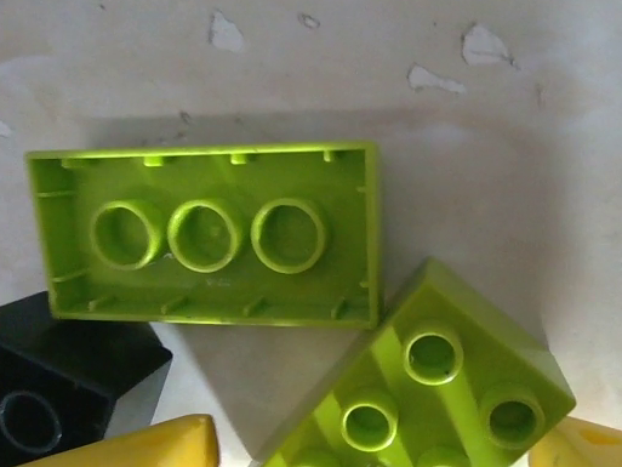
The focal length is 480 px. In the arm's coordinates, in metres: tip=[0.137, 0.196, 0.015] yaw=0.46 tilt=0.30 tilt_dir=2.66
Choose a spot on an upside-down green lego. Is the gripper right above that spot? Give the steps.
Upside-down green lego: at (209, 235)
Spot straight below the gripper: (375, 438)
Error right in the image ≈ -0.031 m
Error up in the image ≈ 0.040 m
Image right, in the arm's axes = (cos(yaw), sin(yaw)) = (cos(0.46), sin(0.46)) = (0.896, 0.444)
Image up, in the arm's axes = (-sin(yaw), cos(yaw)) = (-0.444, 0.896)
Move = error right × image right + error up × image up = -0.031 × (0.896, 0.444) + 0.040 × (-0.444, 0.896) = (-0.046, 0.022) m
Goal = tip + move = (0.137, 0.196) + (-0.046, 0.022) = (0.091, 0.218) m
Length of the move = √((-0.046)² + 0.022²) = 0.051 m
Lined up (within 0.02 m)? 0.051 ≥ 0.02, so no
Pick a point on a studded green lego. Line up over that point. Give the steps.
Studded green lego: at (409, 434)
Spot straight below the gripper: (375, 438)
Error right in the image ≈ 0.008 m
Error up in the image ≈ 0.009 m
Image right, in the arm's axes = (cos(yaw), sin(yaw)) = (cos(0.46), sin(0.46)) = (0.896, 0.444)
Image up, in the arm's axes = (-sin(yaw), cos(yaw)) = (-0.444, 0.896)
Move = error right × image right + error up × image up = 0.008 × (0.896, 0.444) + 0.009 × (-0.444, 0.896) = (0.003, 0.012) m
Goal = tip + move = (0.137, 0.196) + (0.003, 0.012) = (0.140, 0.208) m
Length of the move = √(0.003² + 0.012²) = 0.012 m
Already lined up (within 0.02 m)? 0.012 < 0.02, so yes
